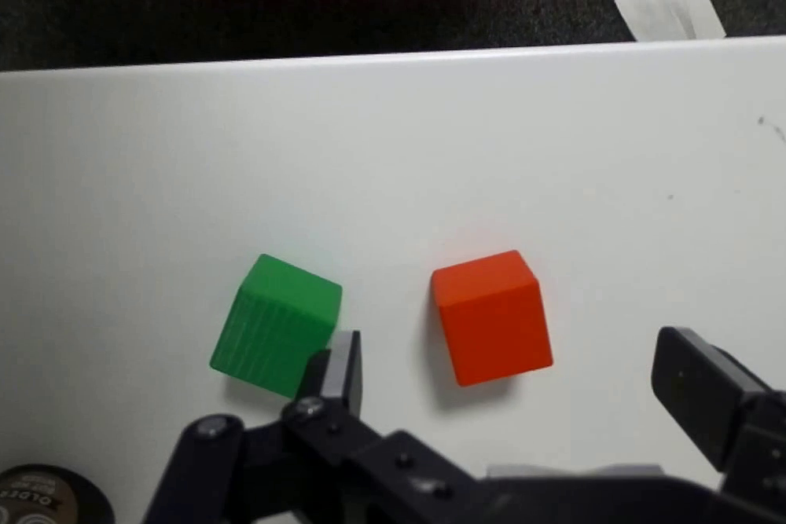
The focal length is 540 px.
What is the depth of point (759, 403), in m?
0.11
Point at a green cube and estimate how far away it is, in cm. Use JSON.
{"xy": [286, 305], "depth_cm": 25.7}
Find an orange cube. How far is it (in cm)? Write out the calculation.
Position in the image: (486, 289)
Endpoints: (478, 259), (508, 375)
Size in the image = √((508 - 478)² + (375 - 259)²) = 120 px
Actual size ≈ 6.3 cm
Depth = focal length × actual size / size in the image = 540 × 6.3 / 120 = 28.4 cm
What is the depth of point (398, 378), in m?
0.33
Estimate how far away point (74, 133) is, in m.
0.28
